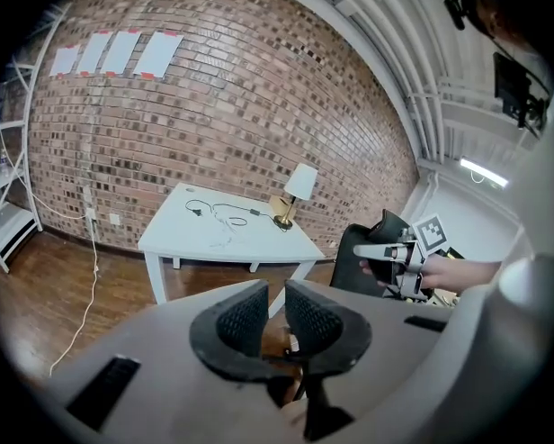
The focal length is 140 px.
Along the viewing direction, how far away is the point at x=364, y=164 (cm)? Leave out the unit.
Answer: 128.9
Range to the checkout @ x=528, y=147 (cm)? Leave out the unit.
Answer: no checkout in this image
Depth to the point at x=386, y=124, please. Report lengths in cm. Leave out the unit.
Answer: 110.8
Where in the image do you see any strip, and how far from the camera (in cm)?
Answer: x=224, y=225, 54.4 centimeters
